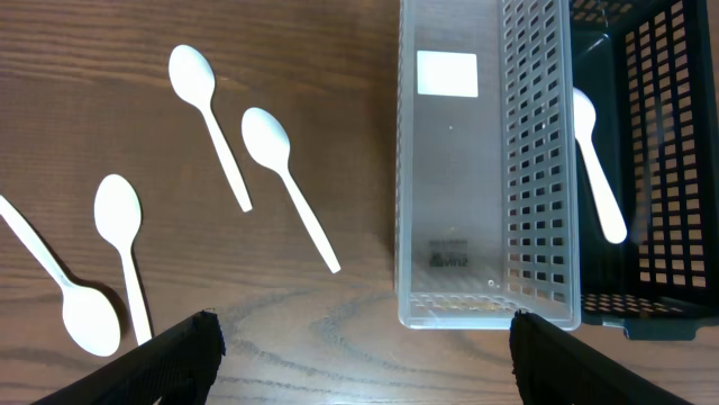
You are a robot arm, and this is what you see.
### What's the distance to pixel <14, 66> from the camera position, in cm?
About 32.1 cm

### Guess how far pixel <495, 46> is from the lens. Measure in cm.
About 36.7 cm

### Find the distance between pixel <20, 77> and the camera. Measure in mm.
About 320 mm

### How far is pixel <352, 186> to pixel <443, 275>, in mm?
About 117 mm

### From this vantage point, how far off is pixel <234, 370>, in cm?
About 31.0 cm

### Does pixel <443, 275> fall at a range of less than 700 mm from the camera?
Yep

